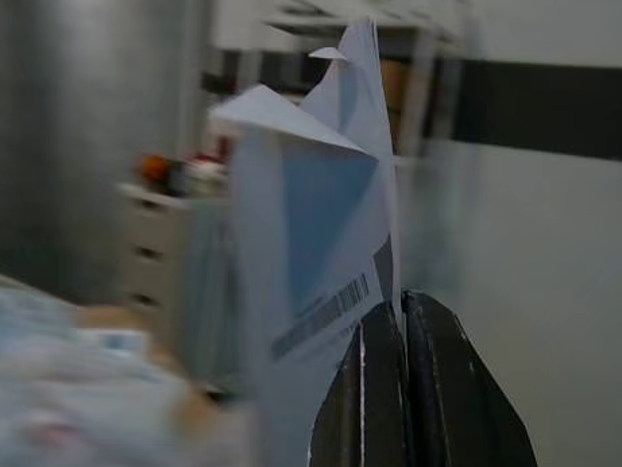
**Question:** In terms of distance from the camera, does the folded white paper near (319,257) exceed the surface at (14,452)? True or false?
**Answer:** false

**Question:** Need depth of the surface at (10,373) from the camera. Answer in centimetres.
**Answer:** That's 37 cm.

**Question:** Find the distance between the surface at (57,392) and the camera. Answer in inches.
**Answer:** Maybe 14 in.

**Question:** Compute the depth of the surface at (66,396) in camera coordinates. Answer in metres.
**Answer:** Close to 0.36 m.

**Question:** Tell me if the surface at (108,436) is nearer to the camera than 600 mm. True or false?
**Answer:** true

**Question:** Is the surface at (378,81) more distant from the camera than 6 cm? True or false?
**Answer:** true

